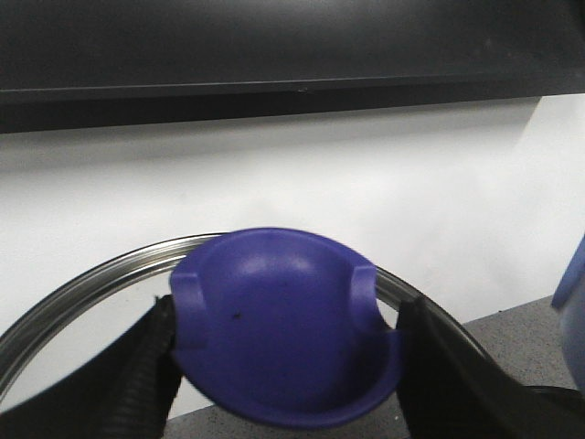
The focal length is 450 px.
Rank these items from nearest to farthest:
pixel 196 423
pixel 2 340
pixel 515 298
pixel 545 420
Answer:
pixel 545 420 → pixel 2 340 → pixel 196 423 → pixel 515 298

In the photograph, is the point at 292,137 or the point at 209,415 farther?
the point at 209,415

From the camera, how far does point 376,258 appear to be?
0.45 metres

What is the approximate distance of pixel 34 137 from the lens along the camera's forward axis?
0.915ft

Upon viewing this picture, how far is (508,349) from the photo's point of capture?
0.53 metres

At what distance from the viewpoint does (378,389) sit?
0.10 meters

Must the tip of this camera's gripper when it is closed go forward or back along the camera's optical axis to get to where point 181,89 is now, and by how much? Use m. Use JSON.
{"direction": "forward", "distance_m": 0.126}

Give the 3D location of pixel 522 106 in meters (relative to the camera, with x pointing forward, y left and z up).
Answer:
(0.453, -0.228, 0.094)

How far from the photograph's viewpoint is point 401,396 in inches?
4.22

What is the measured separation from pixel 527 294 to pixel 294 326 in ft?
1.90

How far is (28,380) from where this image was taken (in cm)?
34.3

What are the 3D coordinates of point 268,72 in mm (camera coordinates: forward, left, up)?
(264, 14, 75)

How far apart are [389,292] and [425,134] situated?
0.846 feet

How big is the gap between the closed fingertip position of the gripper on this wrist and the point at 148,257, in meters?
0.09

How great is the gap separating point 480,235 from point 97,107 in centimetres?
42.1

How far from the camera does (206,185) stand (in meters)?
0.34

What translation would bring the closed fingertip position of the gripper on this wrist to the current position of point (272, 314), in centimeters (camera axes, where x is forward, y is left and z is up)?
(0.4, 0.5, 0.3)

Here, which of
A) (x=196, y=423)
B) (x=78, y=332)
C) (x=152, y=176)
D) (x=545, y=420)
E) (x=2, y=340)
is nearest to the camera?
(x=545, y=420)

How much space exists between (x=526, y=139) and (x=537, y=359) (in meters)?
0.25

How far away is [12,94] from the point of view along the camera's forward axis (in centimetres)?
21.3

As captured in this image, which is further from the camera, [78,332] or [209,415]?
[209,415]

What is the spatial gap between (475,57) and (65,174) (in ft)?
0.97

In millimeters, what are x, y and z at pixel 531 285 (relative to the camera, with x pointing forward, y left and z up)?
(594, -311, -110)

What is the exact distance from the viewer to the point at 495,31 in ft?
1.13

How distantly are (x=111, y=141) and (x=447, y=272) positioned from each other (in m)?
0.38

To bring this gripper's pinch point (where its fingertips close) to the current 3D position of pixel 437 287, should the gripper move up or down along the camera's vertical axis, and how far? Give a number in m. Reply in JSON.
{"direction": "down", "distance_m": 0.064}

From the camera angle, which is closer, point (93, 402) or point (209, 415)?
point (93, 402)
